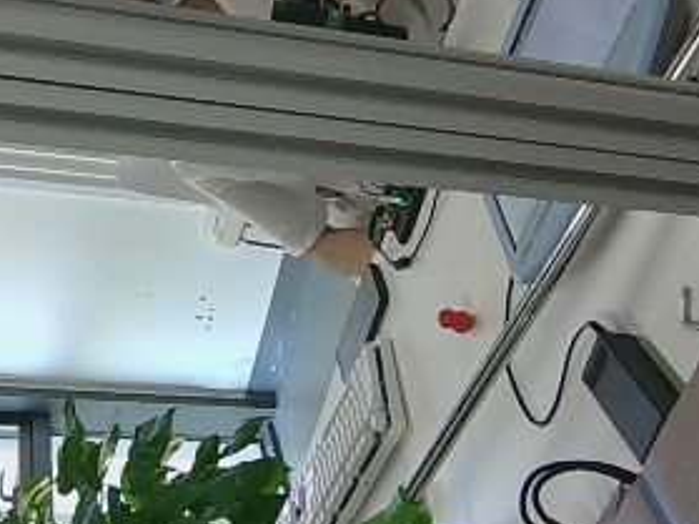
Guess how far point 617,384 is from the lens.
86.5 cm
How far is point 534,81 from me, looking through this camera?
53.2 cm
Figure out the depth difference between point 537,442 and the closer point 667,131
45.6 cm
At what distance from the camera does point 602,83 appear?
54.7 cm
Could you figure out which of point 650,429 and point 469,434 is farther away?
Point 469,434
